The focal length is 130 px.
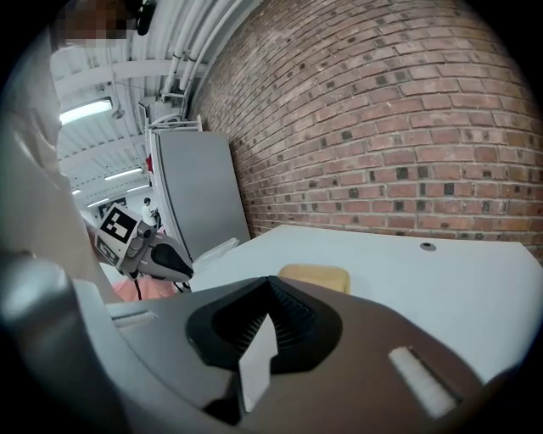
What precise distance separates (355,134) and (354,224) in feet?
1.214

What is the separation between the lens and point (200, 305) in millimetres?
54

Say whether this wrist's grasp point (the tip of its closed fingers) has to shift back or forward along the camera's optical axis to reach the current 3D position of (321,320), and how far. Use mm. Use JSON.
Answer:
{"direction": "back", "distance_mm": 60}

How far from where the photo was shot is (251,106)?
702 mm

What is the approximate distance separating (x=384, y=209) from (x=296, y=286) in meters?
0.526

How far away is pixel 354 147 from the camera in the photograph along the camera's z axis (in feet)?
1.352

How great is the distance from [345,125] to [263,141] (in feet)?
1.605

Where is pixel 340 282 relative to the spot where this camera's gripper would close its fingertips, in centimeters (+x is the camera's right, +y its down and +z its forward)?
(16.6, 10.4, 14.9)

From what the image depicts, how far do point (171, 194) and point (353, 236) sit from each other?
3.196ft

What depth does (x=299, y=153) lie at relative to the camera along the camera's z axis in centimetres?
59.5

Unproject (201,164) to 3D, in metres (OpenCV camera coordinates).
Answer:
(-0.475, -0.347, 0.772)

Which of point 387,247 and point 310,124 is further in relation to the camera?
point 310,124

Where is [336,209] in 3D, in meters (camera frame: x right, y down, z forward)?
(0.296, -0.025, 0.550)

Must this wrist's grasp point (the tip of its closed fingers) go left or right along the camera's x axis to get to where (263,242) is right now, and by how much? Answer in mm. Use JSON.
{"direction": "left", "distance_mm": 34}

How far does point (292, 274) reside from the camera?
1.045ft

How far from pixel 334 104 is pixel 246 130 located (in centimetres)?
62.3

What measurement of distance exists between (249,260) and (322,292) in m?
0.446

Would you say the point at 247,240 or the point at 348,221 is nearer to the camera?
the point at 348,221

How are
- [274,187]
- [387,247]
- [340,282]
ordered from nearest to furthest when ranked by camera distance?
[340,282] < [387,247] < [274,187]

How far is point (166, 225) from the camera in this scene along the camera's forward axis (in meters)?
0.647

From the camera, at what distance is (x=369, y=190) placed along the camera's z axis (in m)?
0.424

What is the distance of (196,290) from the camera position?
13.74 inches

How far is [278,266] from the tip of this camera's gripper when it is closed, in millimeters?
330

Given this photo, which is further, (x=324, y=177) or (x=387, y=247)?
(x=324, y=177)

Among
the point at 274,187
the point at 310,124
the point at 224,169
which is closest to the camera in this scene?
the point at 310,124

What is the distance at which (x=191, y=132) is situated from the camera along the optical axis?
0.701 m

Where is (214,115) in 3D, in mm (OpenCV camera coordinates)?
(-597, -1037, 1071)
